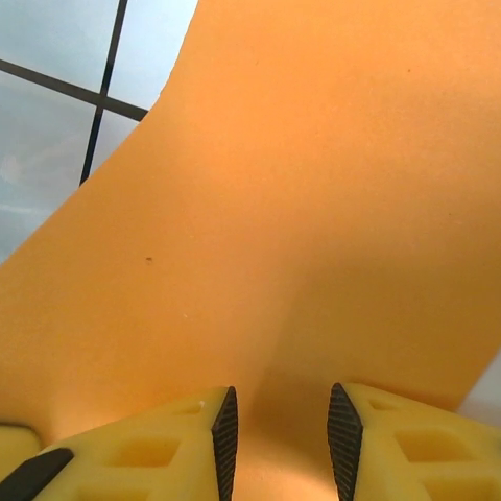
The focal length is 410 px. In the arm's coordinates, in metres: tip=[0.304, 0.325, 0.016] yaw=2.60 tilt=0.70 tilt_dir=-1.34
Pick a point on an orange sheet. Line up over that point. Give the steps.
Orange sheet: at (353, 185)
Where the gripper would land: (299, 399)
Error right in the picture ≈ 0.016 m
Error up in the picture ≈ 0.049 m
Picture right, in the arm's axes = (cos(yaw), sin(yaw)) = (cos(2.60), sin(2.60)) = (-0.857, 0.516)
Picture up, in the arm's axes = (-sin(yaw), cos(yaw)) = (-0.516, -0.857)
Move = error right × picture right + error up × picture up = 0.016 × (-0.857, 0.516) + 0.049 × (-0.516, -0.857) = (-0.039, -0.034) m
Target = tip + move = (0.304, 0.325) + (-0.039, -0.034) = (0.265, 0.291) m
Length of the move = √((-0.039)² + (-0.034)²) = 0.052 m
Lined up before the move (within 0.02 m)? 0.052 ≥ 0.02, so no
